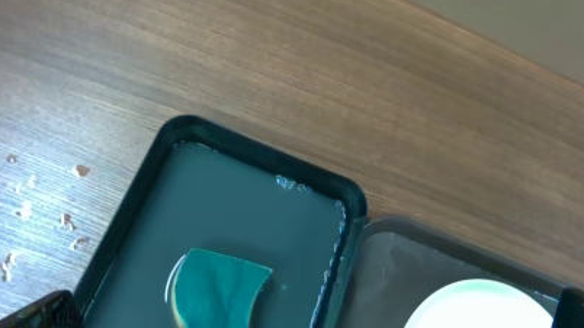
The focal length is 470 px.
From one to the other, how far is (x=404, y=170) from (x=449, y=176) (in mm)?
50

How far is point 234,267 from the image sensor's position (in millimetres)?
380

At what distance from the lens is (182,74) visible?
18.08 inches

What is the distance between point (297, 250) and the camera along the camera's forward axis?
0.415 metres

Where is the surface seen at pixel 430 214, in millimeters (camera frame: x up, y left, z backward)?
(-49, -137, -459)

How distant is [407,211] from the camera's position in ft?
1.489

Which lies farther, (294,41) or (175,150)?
(294,41)

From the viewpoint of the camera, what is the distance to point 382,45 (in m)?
0.523

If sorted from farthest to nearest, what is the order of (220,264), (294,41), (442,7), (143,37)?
1. (442,7)
2. (294,41)
3. (143,37)
4. (220,264)

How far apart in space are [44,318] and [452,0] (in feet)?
1.805

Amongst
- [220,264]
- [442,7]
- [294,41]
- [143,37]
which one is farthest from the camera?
[442,7]

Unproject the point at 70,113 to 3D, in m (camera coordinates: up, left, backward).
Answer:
(0.044, 0.194, -0.423)

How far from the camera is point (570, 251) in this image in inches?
18.72

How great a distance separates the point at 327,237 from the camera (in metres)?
0.426

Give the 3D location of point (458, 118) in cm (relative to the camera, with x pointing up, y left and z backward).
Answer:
(5.0, -18.3, -50.8)

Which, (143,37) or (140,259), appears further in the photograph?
(143,37)

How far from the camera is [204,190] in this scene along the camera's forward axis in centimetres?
41.7

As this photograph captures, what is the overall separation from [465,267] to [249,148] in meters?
0.233

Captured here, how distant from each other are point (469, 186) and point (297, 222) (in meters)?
0.190

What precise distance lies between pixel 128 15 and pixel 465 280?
416 mm

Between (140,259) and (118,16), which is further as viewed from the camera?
(118,16)

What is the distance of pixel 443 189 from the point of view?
47.1cm

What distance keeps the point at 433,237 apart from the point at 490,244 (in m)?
0.066
